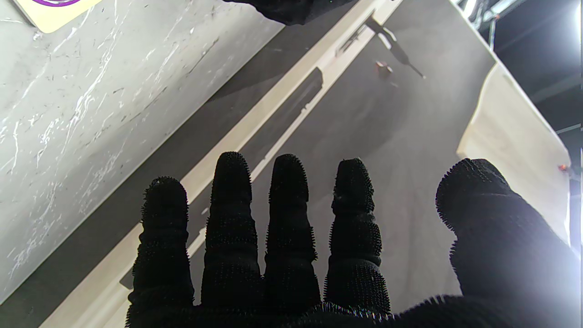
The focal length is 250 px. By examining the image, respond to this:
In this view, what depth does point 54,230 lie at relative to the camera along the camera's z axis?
314 millimetres

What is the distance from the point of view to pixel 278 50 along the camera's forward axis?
60.0 centimetres

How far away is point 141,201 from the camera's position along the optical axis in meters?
0.407

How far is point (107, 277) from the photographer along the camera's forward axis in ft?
1.196

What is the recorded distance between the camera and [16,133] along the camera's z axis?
6.83 inches

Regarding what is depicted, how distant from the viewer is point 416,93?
29.91 inches

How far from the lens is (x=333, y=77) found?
0.649 meters

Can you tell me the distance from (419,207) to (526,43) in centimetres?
408.3

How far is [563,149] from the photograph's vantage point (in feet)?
3.490

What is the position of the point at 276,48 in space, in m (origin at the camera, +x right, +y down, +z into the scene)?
(-0.028, -0.288, 0.600)

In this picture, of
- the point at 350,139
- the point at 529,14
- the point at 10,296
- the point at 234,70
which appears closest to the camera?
the point at 10,296

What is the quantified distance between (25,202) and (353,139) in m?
0.576

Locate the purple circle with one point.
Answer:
(56, 2)

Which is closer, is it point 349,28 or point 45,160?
point 45,160

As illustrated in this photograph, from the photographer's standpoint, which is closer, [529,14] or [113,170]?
[113,170]

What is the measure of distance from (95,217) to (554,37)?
462.0 centimetres

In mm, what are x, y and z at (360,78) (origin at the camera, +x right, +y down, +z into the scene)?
(200, -246, 688)

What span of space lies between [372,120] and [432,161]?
22.0cm
